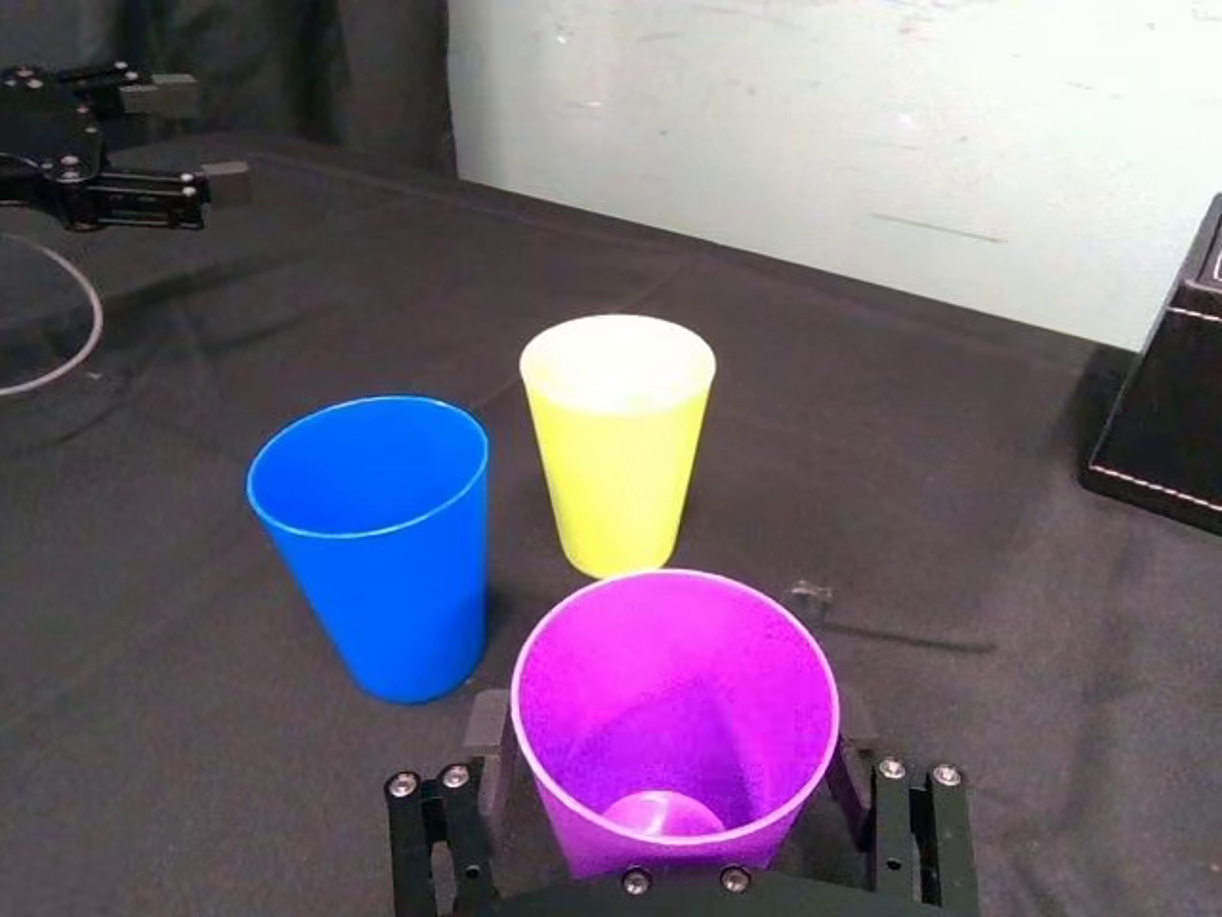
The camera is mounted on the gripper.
Prompt: Quick check: the blue cup at (377,541) wider than 30 mm? Write 1 for yes and 0 for no.
Response: 1

Prompt: Need to know the nearer one: the blue cup at (377,541) or the lime-green cup at (615,440).
Response: the blue cup

Prompt: Measure longest side of the blue cup at (377,541). [mm]
Response: 92 mm

Prompt: Distance of the purple cup at (673,709) from the lens (mm)?
Response: 184 mm

